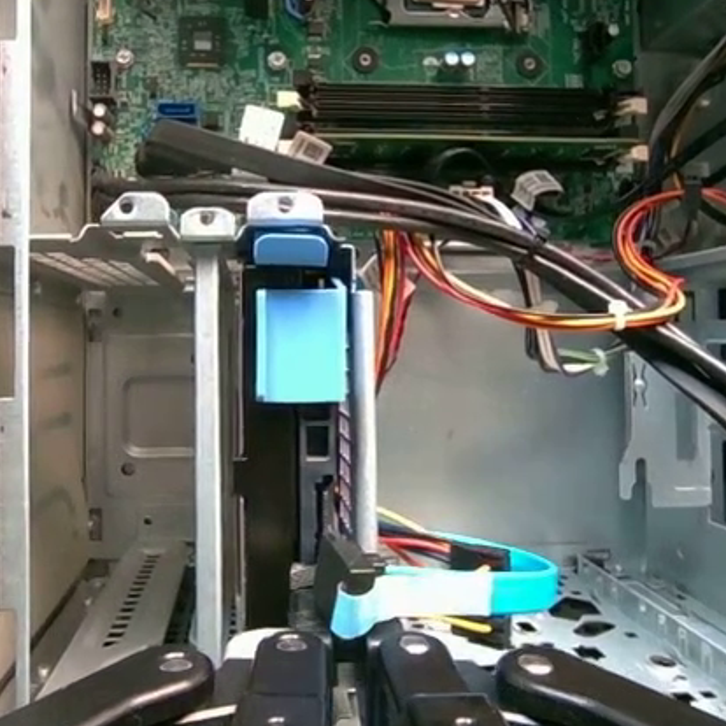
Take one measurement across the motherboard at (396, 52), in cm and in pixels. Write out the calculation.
Actual size ~ 24.4 cm
Endpoints: (90, 52), (633, 52)
Apparent size = 633 - 90 = 543 px
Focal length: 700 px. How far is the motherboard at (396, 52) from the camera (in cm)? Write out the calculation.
Distance = focal length * actual size / apparent size = 700 * 24.4 / 543 = 31.5 cm
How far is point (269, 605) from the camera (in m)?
0.160
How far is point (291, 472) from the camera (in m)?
0.161
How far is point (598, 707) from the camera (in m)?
0.096
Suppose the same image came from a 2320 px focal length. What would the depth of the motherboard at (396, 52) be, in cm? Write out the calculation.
Distance = focal length * actual size / apparent size = 2320 * 24.4 / 543 = 104.3 cm
